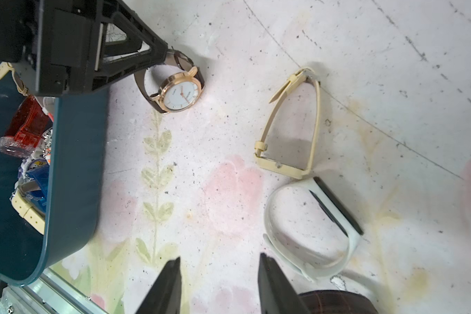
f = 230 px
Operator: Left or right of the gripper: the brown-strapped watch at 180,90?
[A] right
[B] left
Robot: B
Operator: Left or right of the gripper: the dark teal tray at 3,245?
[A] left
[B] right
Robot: A
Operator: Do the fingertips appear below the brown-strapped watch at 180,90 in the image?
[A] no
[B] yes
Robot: B
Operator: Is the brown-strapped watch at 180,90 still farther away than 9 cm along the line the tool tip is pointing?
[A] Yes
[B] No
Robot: A
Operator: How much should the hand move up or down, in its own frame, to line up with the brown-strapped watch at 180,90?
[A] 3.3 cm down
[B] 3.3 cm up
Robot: B
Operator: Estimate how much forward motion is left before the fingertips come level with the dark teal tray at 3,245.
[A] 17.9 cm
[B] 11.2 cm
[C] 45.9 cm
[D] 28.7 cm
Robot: B
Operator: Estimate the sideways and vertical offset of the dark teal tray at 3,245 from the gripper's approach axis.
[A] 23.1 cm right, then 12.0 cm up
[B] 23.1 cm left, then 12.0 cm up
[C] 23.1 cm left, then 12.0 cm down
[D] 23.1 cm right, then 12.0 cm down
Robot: C
